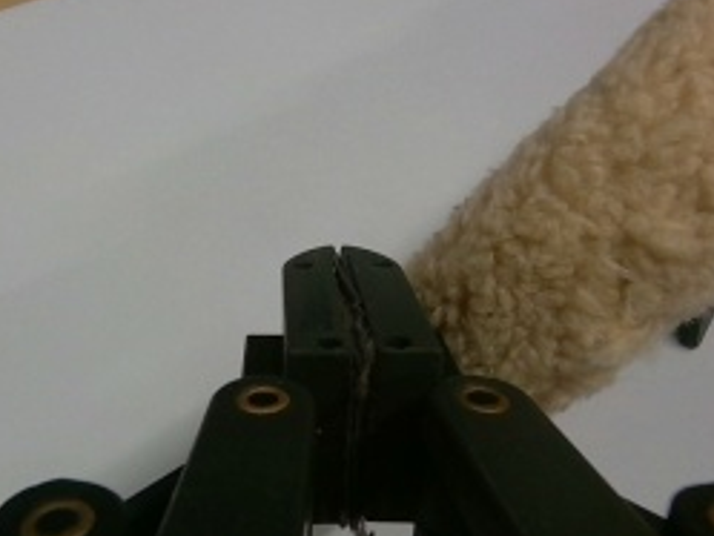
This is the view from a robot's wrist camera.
### At what distance from the camera does point 357,290 appear?
a: 19.5 centimeters
b: 9.7 centimeters
c: 13.8 centimeters
b: 9.7 centimeters

### Along the viewing direction, how far away is point 316,104?
a: 14.2 centimeters
b: 28.4 centimeters
c: 7.1 centimeters
b: 28.4 centimeters

### Quick check: how far is point 405,491 from point 357,290?
a: 3.0 centimeters
b: 1.5 centimeters
a: 3.0 centimeters

### Estimate the camera's range to point 405,491.
a: 1.8 centimeters
b: 0.9 centimeters
c: 8.5 centimeters
d: 4.0 centimeters
c: 8.5 centimeters

